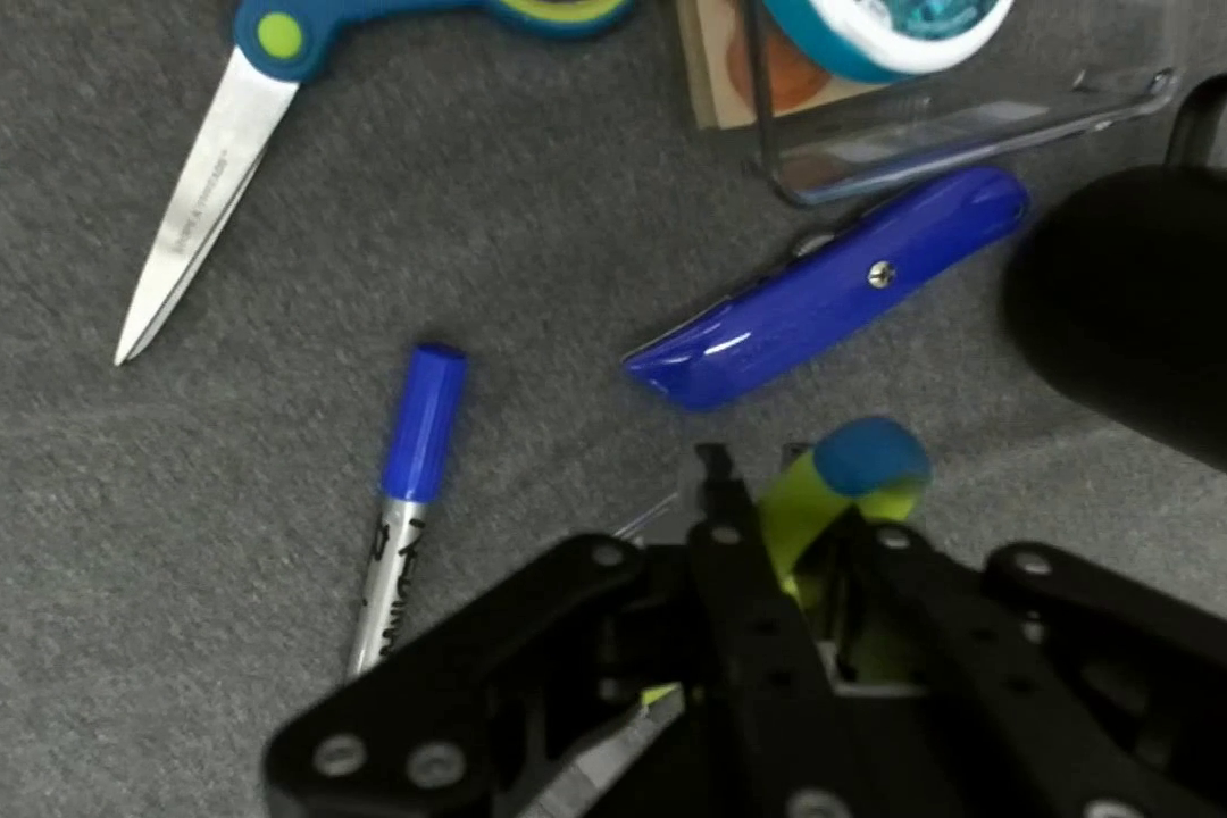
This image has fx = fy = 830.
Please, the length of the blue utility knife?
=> Maybe 13.0cm.
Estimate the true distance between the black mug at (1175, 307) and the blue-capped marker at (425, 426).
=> I get 20.7cm.
